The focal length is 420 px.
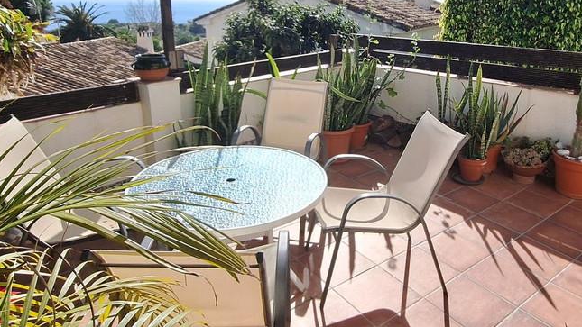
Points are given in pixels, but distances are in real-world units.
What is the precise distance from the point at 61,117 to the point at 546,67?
4.06 m

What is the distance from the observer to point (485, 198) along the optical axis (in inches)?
137

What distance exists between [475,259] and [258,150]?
1562 mm

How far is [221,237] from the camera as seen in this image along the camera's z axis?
5.24ft

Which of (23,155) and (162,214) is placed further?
(23,155)

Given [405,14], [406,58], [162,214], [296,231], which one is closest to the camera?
[162,214]

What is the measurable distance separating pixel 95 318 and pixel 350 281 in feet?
5.67

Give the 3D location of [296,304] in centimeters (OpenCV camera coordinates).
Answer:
(5, 75, 242)

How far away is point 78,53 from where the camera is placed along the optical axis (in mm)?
15202

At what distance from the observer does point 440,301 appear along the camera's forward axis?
7.79 feet

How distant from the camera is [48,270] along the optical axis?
1.99 meters

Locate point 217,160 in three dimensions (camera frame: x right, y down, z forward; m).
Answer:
(-0.43, -0.03, 2.63)

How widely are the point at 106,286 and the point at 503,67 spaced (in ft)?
12.9

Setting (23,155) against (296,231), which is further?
(296,231)

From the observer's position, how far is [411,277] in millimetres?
2573

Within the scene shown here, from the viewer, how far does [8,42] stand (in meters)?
2.87

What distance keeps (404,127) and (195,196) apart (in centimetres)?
313

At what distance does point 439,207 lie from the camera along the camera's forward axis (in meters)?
3.37

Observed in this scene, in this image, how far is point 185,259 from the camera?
1553 millimetres

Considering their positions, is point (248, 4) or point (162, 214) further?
point (248, 4)

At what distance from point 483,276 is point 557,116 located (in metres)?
1.94

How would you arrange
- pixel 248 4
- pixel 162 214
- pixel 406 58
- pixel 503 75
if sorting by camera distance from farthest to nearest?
pixel 248 4
pixel 406 58
pixel 503 75
pixel 162 214

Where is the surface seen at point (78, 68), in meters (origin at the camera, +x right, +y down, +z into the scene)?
(-6.64, -3.08, 13.89)
